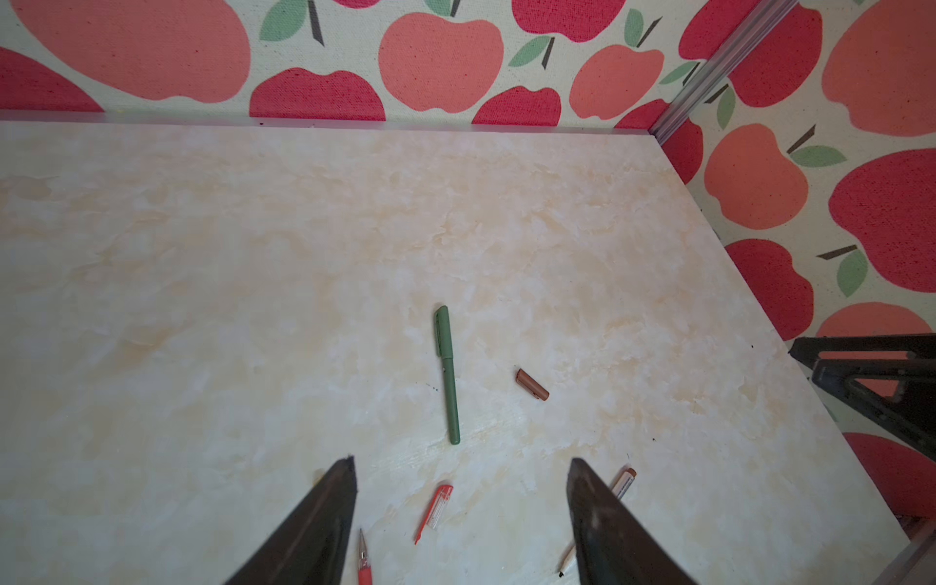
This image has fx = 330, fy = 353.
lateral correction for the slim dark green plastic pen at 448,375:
left
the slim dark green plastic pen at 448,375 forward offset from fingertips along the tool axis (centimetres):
21.1
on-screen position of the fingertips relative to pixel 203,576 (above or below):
above
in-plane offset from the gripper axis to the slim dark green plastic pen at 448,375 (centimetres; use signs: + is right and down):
-1.4, 15.1
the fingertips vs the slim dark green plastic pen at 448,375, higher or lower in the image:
lower
